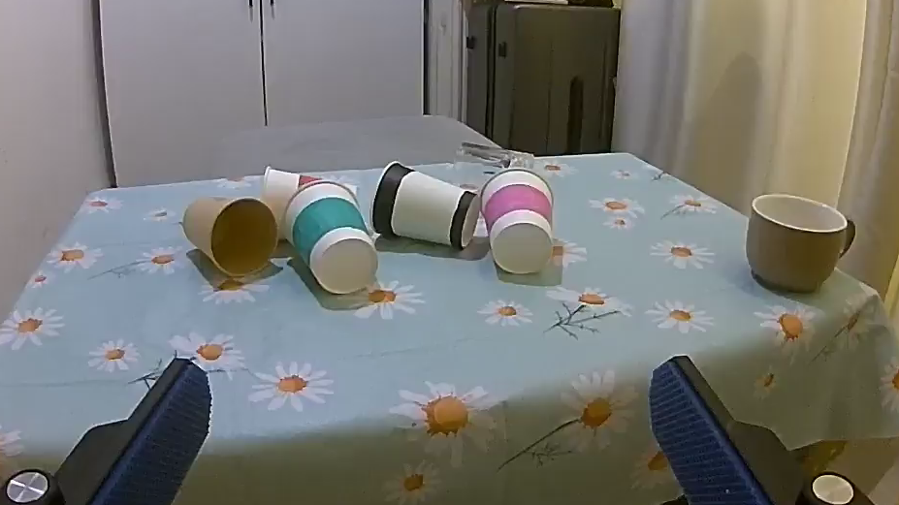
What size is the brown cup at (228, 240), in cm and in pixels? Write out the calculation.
Real size ≈ 6.9 cm
Edges: (228, 277), (230, 199)
Size in pixels = √((230 - 228)² + (277 - 199)²) = 78 px
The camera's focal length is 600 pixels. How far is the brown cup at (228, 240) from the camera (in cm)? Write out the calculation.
Distance from the camera = focal length · real size / size in pixels = 600 · 6.9 / 78 = 53.1 cm
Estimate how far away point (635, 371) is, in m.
0.390
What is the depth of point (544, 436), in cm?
36.8
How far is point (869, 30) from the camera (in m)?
0.758
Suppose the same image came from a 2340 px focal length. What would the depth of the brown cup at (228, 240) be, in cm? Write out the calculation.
Distance from the camera = focal length · real size / size in pixels = 2340 · 6.9 / 78 = 207.0 cm
